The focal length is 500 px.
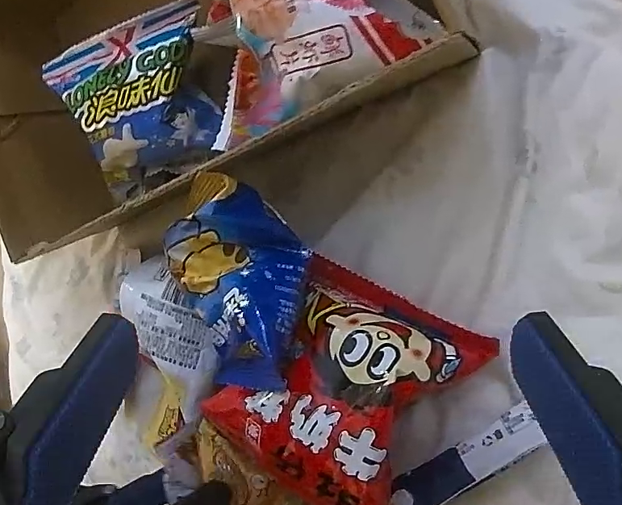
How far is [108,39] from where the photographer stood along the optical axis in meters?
0.25

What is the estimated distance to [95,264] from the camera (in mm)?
358

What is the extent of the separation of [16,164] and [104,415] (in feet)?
0.85

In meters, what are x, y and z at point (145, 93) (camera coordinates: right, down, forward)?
(-0.089, -0.082, 0.245)

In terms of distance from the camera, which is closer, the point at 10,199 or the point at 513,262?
the point at 513,262

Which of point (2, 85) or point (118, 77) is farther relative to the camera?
point (2, 85)

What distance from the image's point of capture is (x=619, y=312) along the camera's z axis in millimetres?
168

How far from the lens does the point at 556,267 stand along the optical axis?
0.610 feet

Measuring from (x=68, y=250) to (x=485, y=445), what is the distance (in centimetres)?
35.0

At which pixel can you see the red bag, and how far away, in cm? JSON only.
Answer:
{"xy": [344, 405], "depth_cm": 17.9}

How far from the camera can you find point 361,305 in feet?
0.69

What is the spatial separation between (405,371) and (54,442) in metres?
0.13

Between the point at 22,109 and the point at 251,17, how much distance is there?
209 millimetres

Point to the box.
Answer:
[264, 161]

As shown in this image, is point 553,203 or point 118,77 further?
point 118,77

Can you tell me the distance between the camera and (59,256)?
1.281ft

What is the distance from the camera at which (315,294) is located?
222 mm

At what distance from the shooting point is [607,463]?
6.6cm

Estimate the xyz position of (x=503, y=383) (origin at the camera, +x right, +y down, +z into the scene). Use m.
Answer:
(0.079, 0.056, 0.191)
